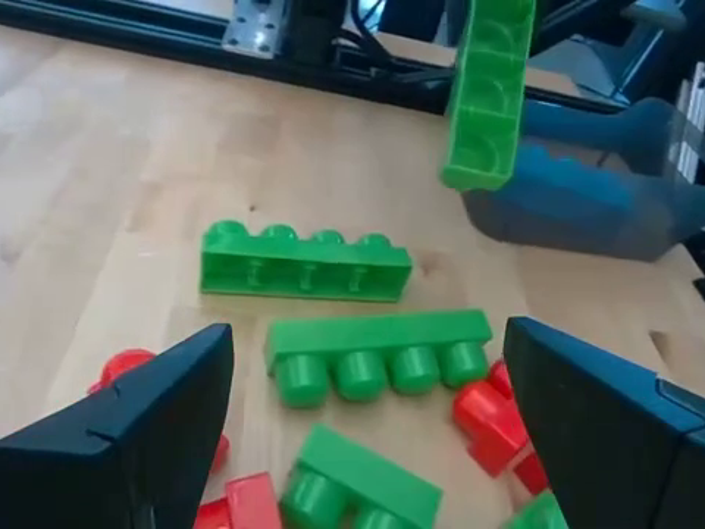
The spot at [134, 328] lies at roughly 25 centimetres from the camera.
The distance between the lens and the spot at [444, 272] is 35 centimetres.
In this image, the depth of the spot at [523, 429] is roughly 24 centimetres.
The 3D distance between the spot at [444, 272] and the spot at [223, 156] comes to 19 centimetres.
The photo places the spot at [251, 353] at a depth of 26 centimetres.
